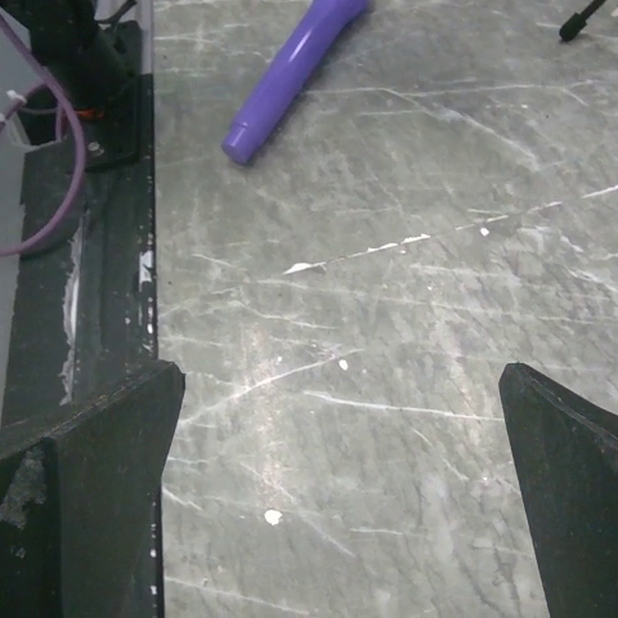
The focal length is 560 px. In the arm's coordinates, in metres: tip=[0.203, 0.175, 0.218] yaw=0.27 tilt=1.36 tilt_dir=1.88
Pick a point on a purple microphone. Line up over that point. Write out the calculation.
Purple microphone: at (296, 63)
Going straight down, the gripper lands at: (407, 502)
Gap right in the picture ≈ -0.080 m
Gap up in the picture ≈ 0.363 m
Picture right, in the arm's axes = (cos(yaw), sin(yaw)) = (cos(0.27), sin(0.27)) = (0.964, 0.267)
Picture up, in the arm's axes = (-sin(yaw), cos(yaw)) = (-0.267, 0.964)
Move = gap right × picture right + gap up × picture up = -0.080 × (0.964, 0.267) + 0.363 × (-0.267, 0.964) = (-0.174, 0.329) m
Goal = tip + move = (0.203, 0.175) + (-0.174, 0.329) = (0.029, 0.504) m
Length of the move = √((-0.174)² + 0.329²) = 0.372 m
Lined up before moving (within 0.02 m)? 0.372 ≥ 0.02, so no
